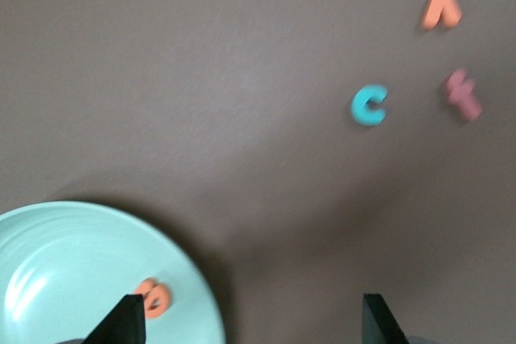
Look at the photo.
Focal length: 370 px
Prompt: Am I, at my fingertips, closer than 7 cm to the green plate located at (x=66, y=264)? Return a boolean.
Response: False

